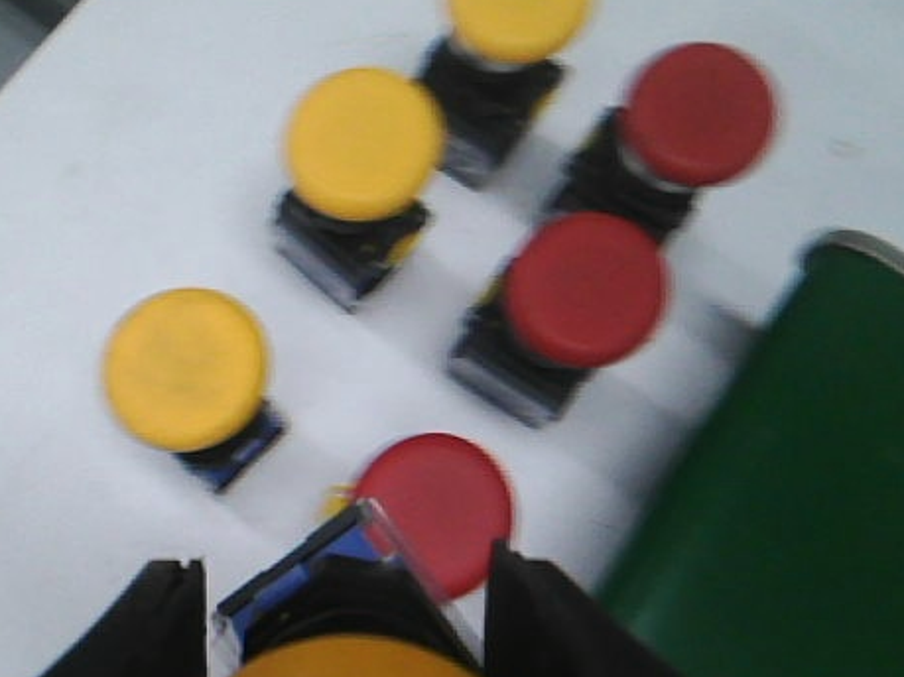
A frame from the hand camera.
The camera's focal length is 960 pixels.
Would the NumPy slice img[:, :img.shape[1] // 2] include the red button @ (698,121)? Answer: no
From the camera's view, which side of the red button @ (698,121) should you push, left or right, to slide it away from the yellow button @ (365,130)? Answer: left
